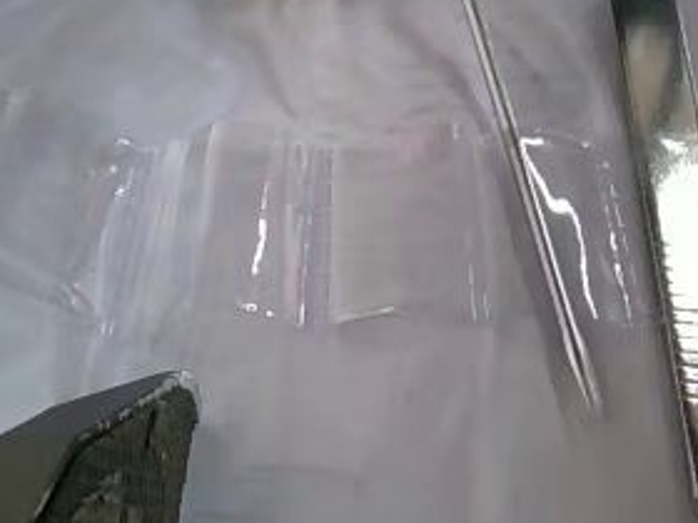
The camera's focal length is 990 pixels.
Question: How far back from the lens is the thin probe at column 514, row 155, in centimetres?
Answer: roughly 12.5 centimetres

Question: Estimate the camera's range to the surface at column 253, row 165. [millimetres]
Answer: roughly 128 millimetres

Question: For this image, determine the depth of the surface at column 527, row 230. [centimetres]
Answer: roughly 11.7 centimetres

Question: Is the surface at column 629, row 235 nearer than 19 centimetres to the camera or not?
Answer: yes

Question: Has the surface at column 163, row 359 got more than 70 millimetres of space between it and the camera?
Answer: yes

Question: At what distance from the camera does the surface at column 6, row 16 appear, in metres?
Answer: roughly 0.146 metres

